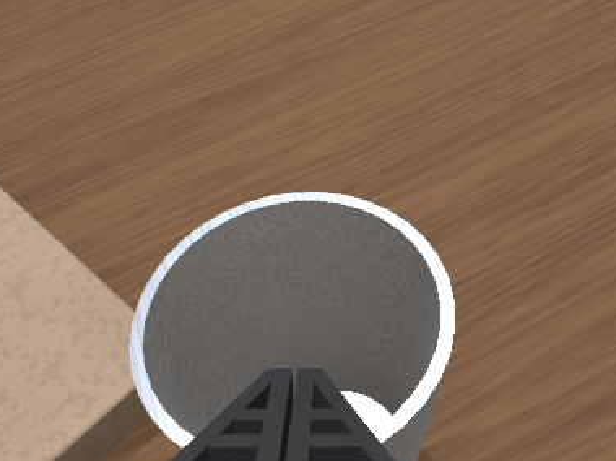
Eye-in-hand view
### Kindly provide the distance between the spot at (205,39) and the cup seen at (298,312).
23.4 centimetres.

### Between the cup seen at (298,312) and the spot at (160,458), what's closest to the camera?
The cup seen at (298,312).

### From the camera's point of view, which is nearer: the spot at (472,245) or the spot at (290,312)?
The spot at (290,312).

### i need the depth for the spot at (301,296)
19.3 centimetres.

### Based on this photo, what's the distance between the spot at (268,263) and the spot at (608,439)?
12.7 centimetres.

